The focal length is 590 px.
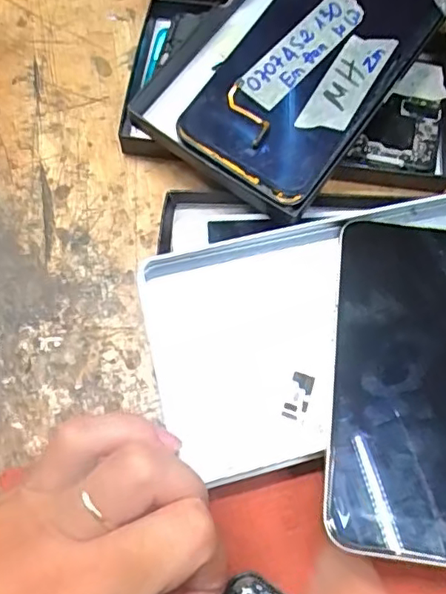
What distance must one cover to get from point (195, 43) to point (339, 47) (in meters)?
0.075

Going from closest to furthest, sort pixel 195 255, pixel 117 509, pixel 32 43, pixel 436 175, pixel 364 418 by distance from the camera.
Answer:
pixel 117 509 < pixel 364 418 < pixel 195 255 < pixel 436 175 < pixel 32 43

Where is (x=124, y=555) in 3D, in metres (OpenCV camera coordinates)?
(-0.032, 0.083, 0.197)

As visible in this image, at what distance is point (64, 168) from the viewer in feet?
1.030

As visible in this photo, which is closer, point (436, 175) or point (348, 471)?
point (348, 471)

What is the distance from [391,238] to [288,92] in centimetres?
9.0

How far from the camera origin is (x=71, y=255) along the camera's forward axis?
0.977ft

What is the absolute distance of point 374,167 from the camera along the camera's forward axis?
29.8 centimetres

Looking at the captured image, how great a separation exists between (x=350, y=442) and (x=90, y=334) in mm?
131

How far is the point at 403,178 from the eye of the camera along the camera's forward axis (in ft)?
0.979

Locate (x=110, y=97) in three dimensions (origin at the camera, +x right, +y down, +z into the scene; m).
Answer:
(-0.064, -0.113, 0.327)

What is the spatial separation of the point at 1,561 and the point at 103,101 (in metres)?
0.233

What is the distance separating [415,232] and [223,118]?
109 mm

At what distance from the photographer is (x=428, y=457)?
0.730 ft

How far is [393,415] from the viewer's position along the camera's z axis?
23.0 centimetres

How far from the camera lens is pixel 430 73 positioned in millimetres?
303

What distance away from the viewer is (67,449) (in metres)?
0.217

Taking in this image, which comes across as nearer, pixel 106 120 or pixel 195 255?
pixel 195 255

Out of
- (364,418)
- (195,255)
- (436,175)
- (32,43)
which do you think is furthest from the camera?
(32,43)

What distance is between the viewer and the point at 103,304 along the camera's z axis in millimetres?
290

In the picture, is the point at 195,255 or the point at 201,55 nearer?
the point at 195,255

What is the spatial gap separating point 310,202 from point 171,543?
0.165 metres

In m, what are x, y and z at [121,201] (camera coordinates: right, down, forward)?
(-0.053, -0.050, 0.308)
